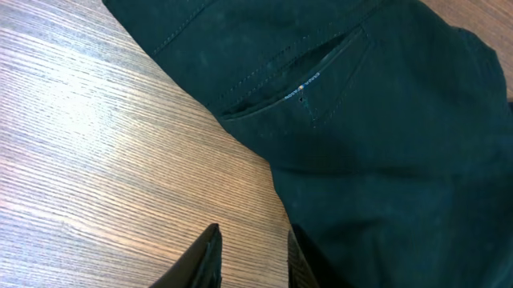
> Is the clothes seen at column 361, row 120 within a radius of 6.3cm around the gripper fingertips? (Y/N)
N
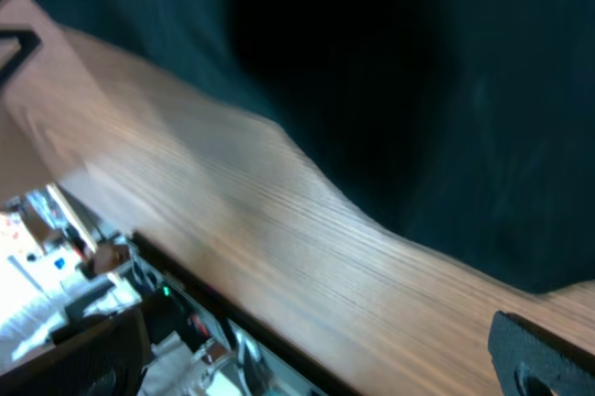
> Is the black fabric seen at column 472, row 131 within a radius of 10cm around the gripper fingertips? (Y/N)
Y
